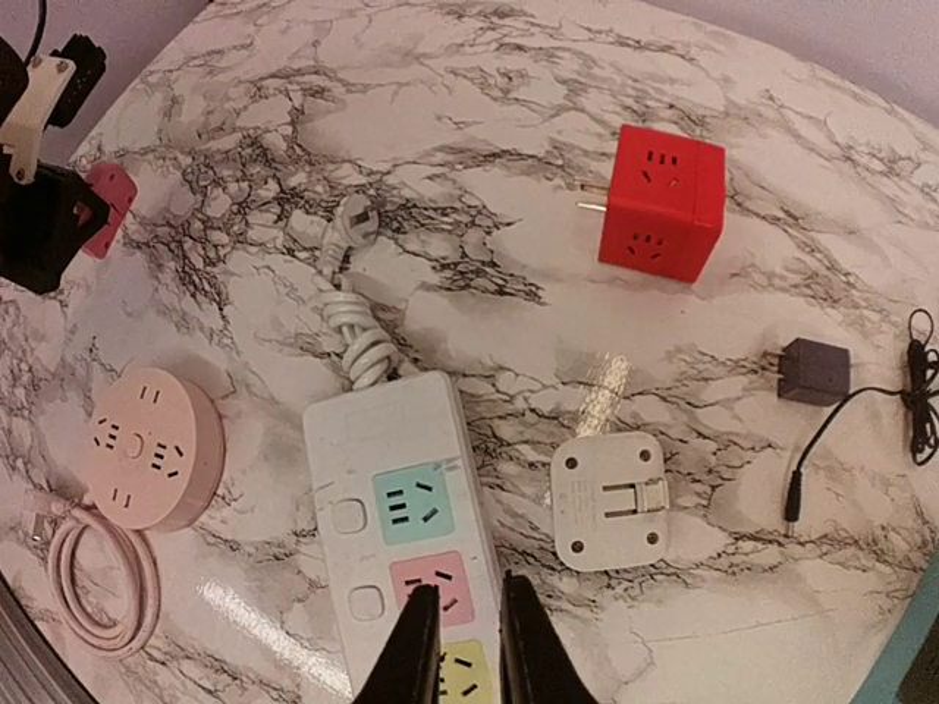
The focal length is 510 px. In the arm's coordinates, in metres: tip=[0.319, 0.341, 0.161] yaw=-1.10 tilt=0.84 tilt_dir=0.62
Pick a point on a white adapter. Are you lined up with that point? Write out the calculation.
White adapter: pixel (608, 500)
Spot straight below the gripper: (510, 564)
Error right in the picture ≈ 0.049 m
Error up in the picture ≈ 0.029 m
Picture right, in the arm's axes = (cos(yaw), sin(yaw)) = (cos(-1.10), sin(-1.10)) = (0.454, -0.891)
Picture up, in the arm's axes = (-sin(yaw), cos(yaw)) = (0.891, 0.454)
Move = error right × picture right + error up × picture up = 0.049 × (0.454, -0.891) + 0.029 × (0.891, 0.454) = (0.048, -0.030) m
Target = tip + move = (0.319, 0.341) + (0.048, -0.030) = (0.367, 0.311) m
Distance to move = √(0.048² + (-0.030)²) = 0.057 m
Lined up (within 0.02 m)? 0.057 ≥ 0.02, so no
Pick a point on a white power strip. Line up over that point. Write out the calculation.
White power strip: pixel (404, 543)
Spot straight below the gripper: (510, 564)
Error right in the picture ≈ -0.046 m
Error up in the picture ≈ 0.012 m
Picture right, in the arm's axes = (cos(yaw), sin(yaw)) = (cos(-1.10), sin(-1.10)) = (0.454, -0.891)
Picture up, in the arm's axes = (-sin(yaw), cos(yaw)) = (0.891, 0.454)
Move = error right × picture right + error up × picture up = -0.046 × (0.454, -0.891) + 0.012 × (0.891, 0.454) = (-0.010, 0.046) m
Target = tip + move = (0.319, 0.341) + (-0.010, 0.046) = (0.309, 0.387) m
Distance to move = √((-0.010)² + 0.046²) = 0.047 m
Lined up to begin with (within 0.02 m)? 0.047 ≥ 0.02, so no
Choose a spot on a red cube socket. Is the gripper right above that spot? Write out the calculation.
Red cube socket: pixel (662, 200)
Spot straight below the gripper: (510, 564)
Error right in the picture ≈ 0.085 m
Error up in the picture ≈ 0.161 m
Picture right, in the arm's axes = (cos(yaw), sin(yaw)) = (cos(-1.10), sin(-1.10)) = (0.454, -0.891)
Picture up, in the arm's axes = (-sin(yaw), cos(yaw)) = (0.891, 0.454)
Move = error right × picture right + error up × picture up = 0.085 × (0.454, -0.891) + 0.161 × (0.891, 0.454) = (0.182, -0.003) m
Target = tip + move = (0.319, 0.341) + (0.182, -0.003) = (0.501, 0.338) m
Distance to move = √(0.182² + (-0.003)²) = 0.182 m
Lined up (within 0.02 m)? 0.182 ≥ 0.02, so no
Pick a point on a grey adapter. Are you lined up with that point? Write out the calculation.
Grey adapter: pixel (813, 371)
Spot straight below the gripper: (510, 564)
Error right in the picture ≈ 0.162 m
Error up in the picture ≈ 0.079 m
Picture right, in the arm's axes = (cos(yaw), sin(yaw)) = (cos(-1.10), sin(-1.10)) = (0.454, -0.891)
Picture up, in the arm's axes = (-sin(yaw), cos(yaw)) = (0.891, 0.454)
Move = error right × picture right + error up × picture up = 0.162 × (0.454, -0.891) + 0.079 × (0.891, 0.454) = (0.144, -0.108) m
Target = tip + move = (0.319, 0.341) + (0.144, -0.108) = (0.463, 0.233) m
Distance to move = √(0.144² + (-0.108)²) = 0.180 m
Lined up (within 0.02 m)? 0.180 ≥ 0.02, so no
